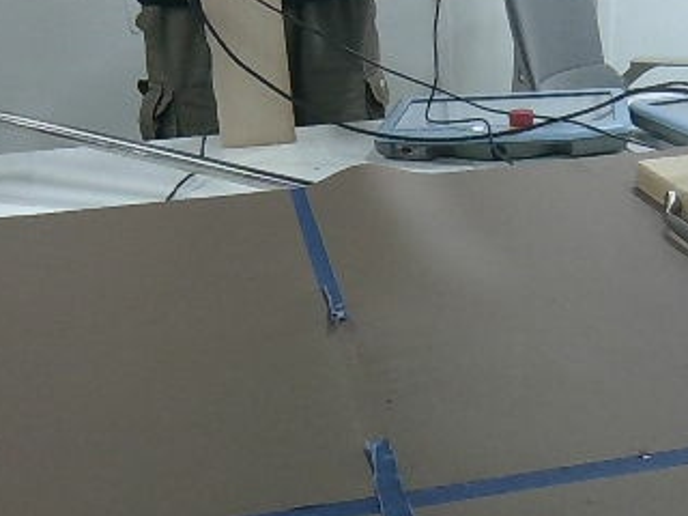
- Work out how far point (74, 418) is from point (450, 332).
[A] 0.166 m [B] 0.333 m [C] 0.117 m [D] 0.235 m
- A
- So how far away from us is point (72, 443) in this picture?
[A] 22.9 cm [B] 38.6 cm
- B
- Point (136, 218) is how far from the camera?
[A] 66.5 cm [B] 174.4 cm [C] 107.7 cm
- A
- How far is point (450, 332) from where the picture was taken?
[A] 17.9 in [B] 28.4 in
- A
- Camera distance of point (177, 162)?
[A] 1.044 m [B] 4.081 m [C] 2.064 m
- A
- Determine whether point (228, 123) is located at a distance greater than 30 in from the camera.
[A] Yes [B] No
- A
